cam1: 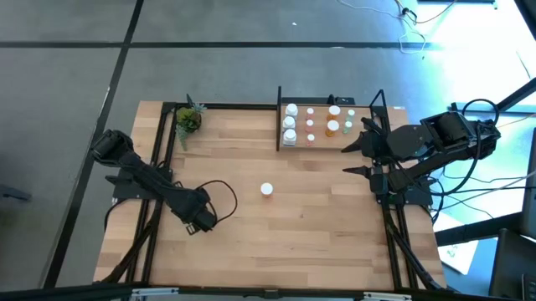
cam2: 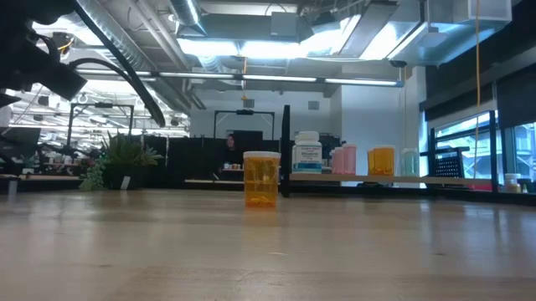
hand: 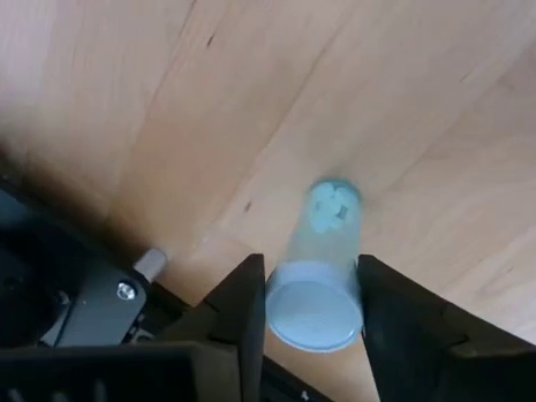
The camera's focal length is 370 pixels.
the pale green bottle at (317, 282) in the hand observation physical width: 2 cm.
